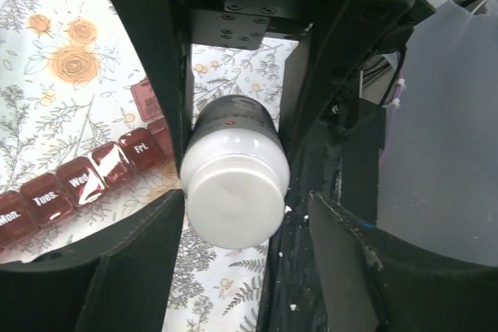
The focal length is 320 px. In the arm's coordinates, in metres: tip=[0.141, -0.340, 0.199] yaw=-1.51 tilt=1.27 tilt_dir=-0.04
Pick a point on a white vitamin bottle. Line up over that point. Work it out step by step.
White vitamin bottle: pixel (234, 166)
Spot straight below the gripper: (246, 198)
Error right in the picture ≈ -0.015 m
Error up in the picture ≈ 0.004 m
Picture right, in the arm's axes = (cos(yaw), sin(yaw)) = (cos(-1.51), sin(-1.51)) = (0.061, -0.998)
Picture up, in the arm's axes = (-sin(yaw), cos(yaw)) = (0.998, 0.061)
Move = error right × picture right + error up × picture up = -0.015 × (0.061, -0.998) + 0.004 × (0.998, 0.061) = (0.003, 0.015) m
New position = tip + move = (0.141, -0.340) + (0.003, 0.015) = (0.144, -0.325) m
Length of the move = √(0.003² + 0.015²) = 0.015 m
Already lined up (within 0.02 m)? 0.015 < 0.02, so yes
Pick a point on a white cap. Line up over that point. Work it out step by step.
White cap: pixel (234, 197)
Spot straight below the gripper: (246, 198)
Error right in the picture ≈ -0.012 m
Error up in the picture ≈ -0.005 m
Picture right, in the arm's axes = (cos(yaw), sin(yaw)) = (cos(-1.51), sin(-1.51)) = (0.061, -0.998)
Picture up, in the arm's axes = (-sin(yaw), cos(yaw)) = (0.998, 0.061)
Move = error right × picture right + error up × picture up = -0.012 × (0.061, -0.998) + (-0.005) × (0.998, 0.061) = (-0.006, 0.012) m
New position = tip + move = (0.141, -0.340) + (-0.006, 0.012) = (0.135, -0.328) m
Length of the move = √((-0.006)² + 0.012²) = 0.013 m
Already lined up (within 0.02 m)? 0.013 < 0.02, so yes
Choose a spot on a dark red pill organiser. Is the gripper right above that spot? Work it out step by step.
Dark red pill organiser: pixel (51, 197)
Spot straight below the gripper: (246, 198)
Error right in the picture ≈ -0.118 m
Error up in the picture ≈ 0.027 m
Picture right, in the arm's axes = (cos(yaw), sin(yaw)) = (cos(-1.51), sin(-1.51)) = (0.061, -0.998)
Picture up, in the arm's axes = (-sin(yaw), cos(yaw)) = (0.998, 0.061)
Move = error right × picture right + error up × picture up = -0.118 × (0.061, -0.998) + 0.027 × (0.998, 0.061) = (0.020, 0.119) m
New position = tip + move = (0.141, -0.340) + (0.020, 0.119) = (0.161, -0.221) m
Length of the move = √(0.020² + 0.119²) = 0.121 m
Lined up (within 0.02 m)? 0.121 ≥ 0.02, so no
